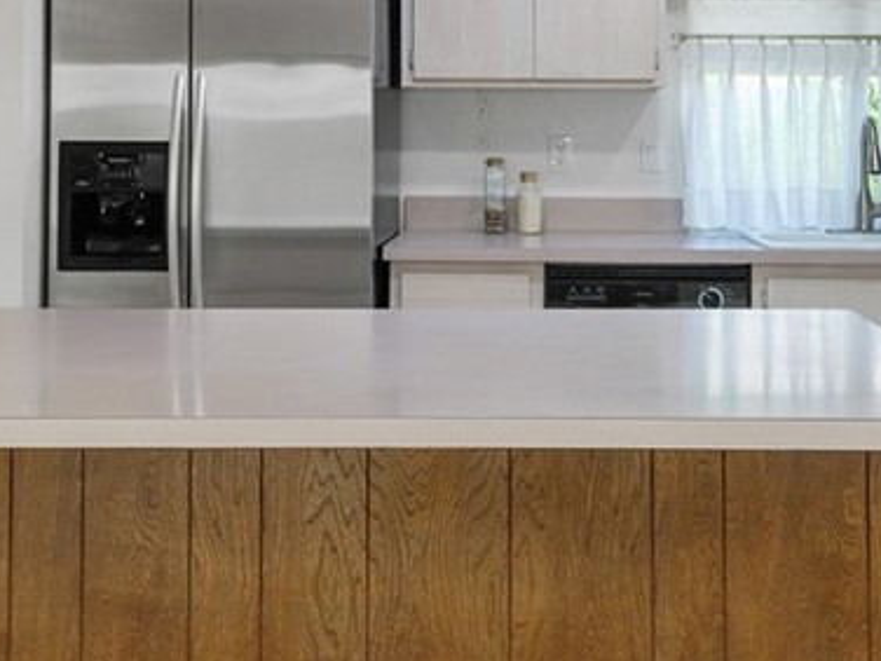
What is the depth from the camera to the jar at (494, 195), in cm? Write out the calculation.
Edge pixels: (495, 155), (494, 234)
Real size across the line of sight ~ 26.4 cm
Size in pixels = sqrt((495 - 494)**2 + (234 - 155)**2) = 79 px
Focal length ~ 1200 px
Depth = focal length * real size / size in pixels = 1200 * 26.4 / 79 = 401.0 cm
